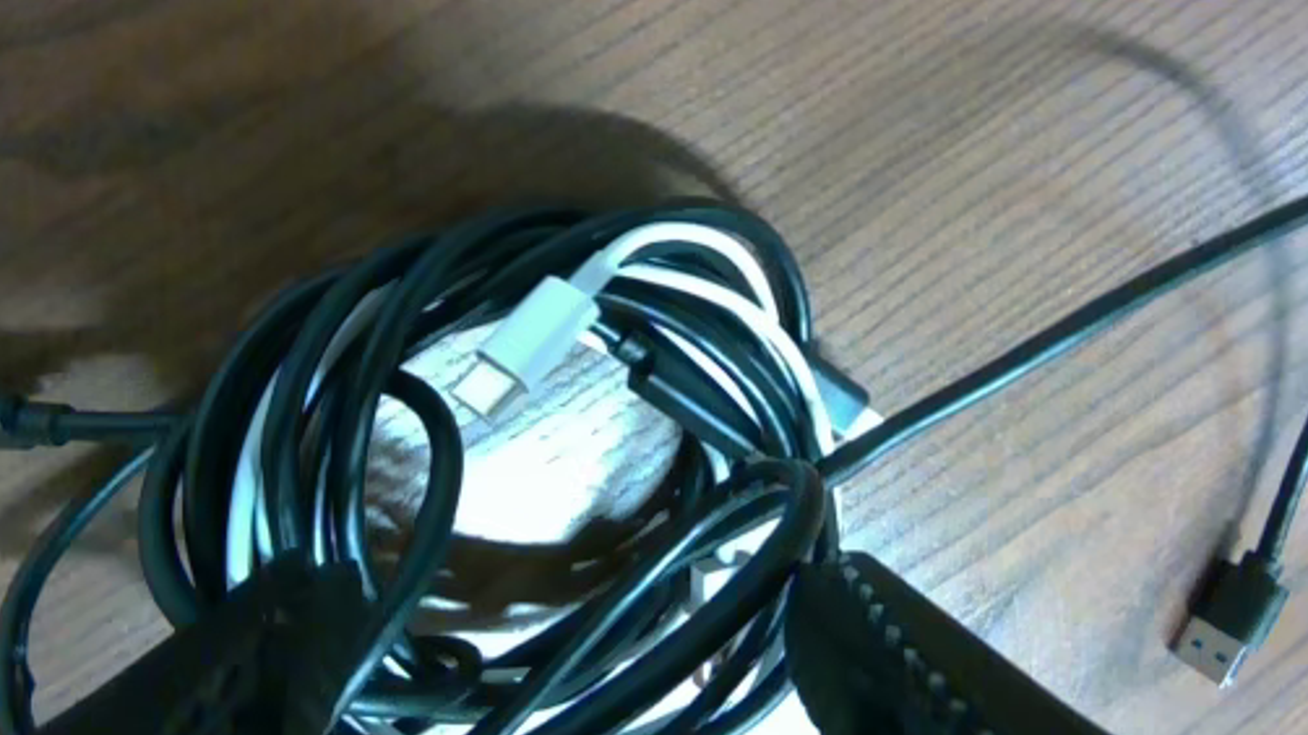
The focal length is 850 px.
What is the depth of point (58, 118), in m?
0.131
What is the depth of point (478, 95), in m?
0.148
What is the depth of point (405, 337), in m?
0.125
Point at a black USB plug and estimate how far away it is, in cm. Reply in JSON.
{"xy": [1238, 603], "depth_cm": 21.8}
